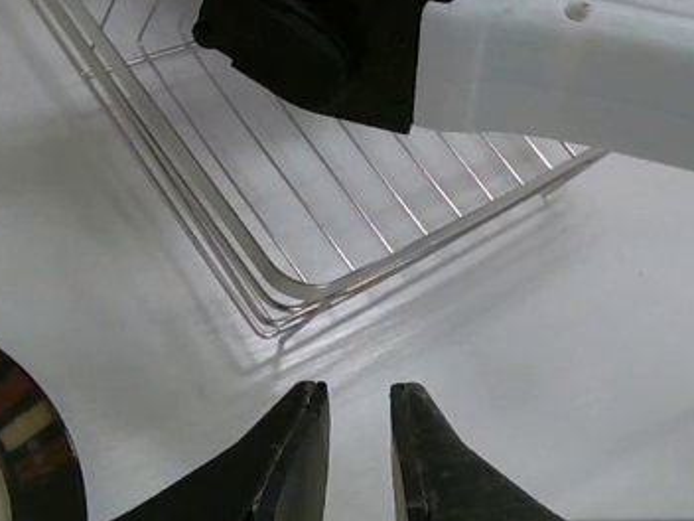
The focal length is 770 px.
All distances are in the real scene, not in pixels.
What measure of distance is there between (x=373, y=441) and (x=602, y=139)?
0.229 m

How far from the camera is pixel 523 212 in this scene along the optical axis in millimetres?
540

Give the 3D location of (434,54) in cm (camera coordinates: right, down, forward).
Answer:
(2.8, -6.5, 24.7)

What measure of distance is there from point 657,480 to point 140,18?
1.463 feet

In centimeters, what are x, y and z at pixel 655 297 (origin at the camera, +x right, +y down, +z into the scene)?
(22.0, 2.6, 53.7)

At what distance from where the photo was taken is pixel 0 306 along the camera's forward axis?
403 mm

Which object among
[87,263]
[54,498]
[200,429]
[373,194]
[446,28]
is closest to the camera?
[446,28]

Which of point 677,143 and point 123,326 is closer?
point 677,143

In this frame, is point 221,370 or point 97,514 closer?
point 97,514

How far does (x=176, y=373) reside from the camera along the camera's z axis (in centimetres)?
41.1

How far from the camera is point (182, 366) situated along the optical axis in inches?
16.32

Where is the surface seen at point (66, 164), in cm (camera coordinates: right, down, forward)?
(-16.1, -5.4, 45.5)

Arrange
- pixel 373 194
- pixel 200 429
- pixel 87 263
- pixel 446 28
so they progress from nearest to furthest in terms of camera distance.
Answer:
pixel 446 28, pixel 200 429, pixel 87 263, pixel 373 194

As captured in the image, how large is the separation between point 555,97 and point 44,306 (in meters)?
0.287

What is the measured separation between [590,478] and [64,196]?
0.348 meters

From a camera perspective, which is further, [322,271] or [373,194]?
[373,194]

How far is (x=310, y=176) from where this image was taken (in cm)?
50.0

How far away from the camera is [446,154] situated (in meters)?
0.544

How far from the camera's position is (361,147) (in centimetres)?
52.5

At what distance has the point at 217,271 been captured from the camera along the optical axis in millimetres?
445

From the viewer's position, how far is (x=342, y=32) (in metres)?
0.254

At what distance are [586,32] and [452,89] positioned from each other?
46mm

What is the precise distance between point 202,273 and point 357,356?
0.331 feet
